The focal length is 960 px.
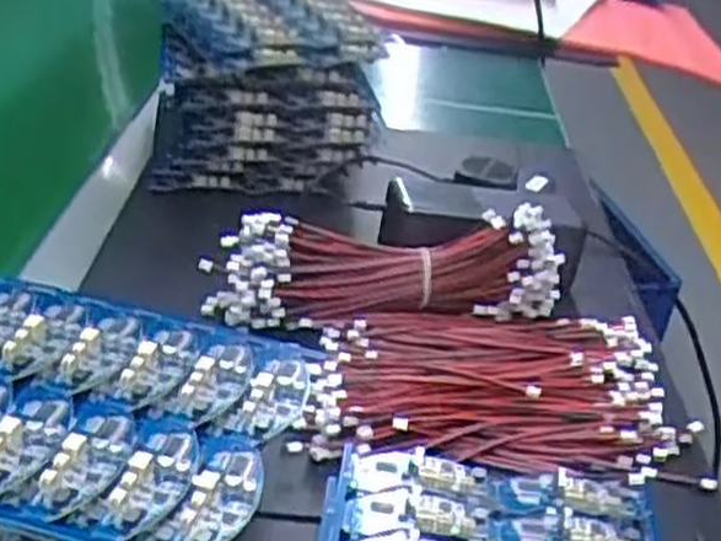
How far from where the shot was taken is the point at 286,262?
545 millimetres

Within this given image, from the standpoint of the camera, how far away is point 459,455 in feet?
1.606

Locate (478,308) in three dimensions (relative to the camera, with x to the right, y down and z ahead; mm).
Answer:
(70, 22, 572)

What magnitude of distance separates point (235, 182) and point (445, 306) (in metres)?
0.211

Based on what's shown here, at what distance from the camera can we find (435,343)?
56.0 cm

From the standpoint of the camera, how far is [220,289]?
56.3 cm

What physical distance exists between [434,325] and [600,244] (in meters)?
0.190

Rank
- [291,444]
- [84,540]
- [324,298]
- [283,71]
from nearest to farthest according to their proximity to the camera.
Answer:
[84,540] → [291,444] → [324,298] → [283,71]

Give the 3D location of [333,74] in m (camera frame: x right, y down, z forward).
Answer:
(-0.018, -0.134, 0.660)

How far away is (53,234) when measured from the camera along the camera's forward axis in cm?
83.5

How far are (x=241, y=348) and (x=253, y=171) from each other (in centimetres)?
28.6

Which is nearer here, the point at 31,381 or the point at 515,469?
the point at 31,381

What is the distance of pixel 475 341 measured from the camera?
22.11 inches

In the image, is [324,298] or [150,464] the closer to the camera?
[150,464]

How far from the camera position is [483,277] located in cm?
56.4

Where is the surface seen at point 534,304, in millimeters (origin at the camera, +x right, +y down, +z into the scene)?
(106, 21, 585)

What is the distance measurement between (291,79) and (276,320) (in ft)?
0.607

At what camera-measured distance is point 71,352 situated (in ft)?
1.325

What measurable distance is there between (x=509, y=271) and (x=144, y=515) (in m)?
0.291

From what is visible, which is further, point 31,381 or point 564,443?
point 564,443

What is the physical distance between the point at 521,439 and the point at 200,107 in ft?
1.028

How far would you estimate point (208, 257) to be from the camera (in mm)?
558

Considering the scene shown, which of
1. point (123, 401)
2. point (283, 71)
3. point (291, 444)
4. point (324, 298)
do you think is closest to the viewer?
point (123, 401)
